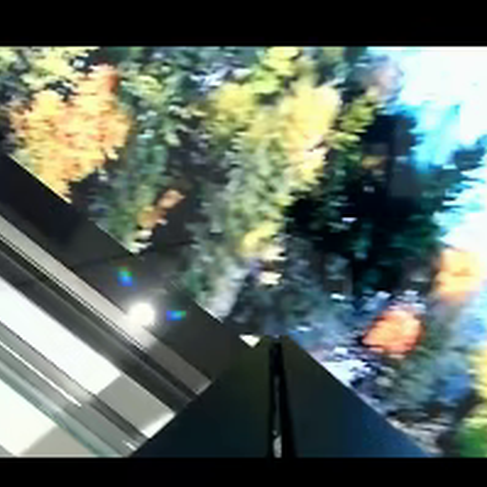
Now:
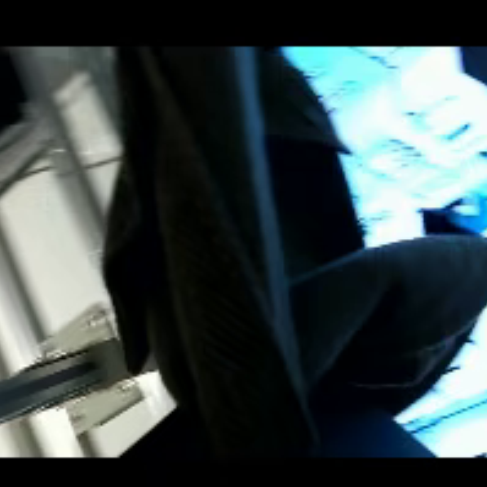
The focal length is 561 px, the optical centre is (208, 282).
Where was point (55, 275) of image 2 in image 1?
out of view
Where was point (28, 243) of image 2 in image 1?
out of view
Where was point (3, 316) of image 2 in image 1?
out of view
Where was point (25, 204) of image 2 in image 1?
out of view
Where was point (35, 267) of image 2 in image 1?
out of view
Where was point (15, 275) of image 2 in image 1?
out of view
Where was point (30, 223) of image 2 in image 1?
out of view
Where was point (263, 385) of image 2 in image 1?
on the gripper
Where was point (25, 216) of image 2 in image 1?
out of view
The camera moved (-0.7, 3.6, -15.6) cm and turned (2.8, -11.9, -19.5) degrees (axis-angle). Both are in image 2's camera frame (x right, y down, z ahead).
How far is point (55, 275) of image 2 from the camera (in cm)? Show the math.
In image 1: out of view, so can't triangulate
Depth ≈ 57.7 cm
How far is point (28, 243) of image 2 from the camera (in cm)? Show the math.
In image 1: out of view, so can't triangulate
Depth ≈ 59.0 cm
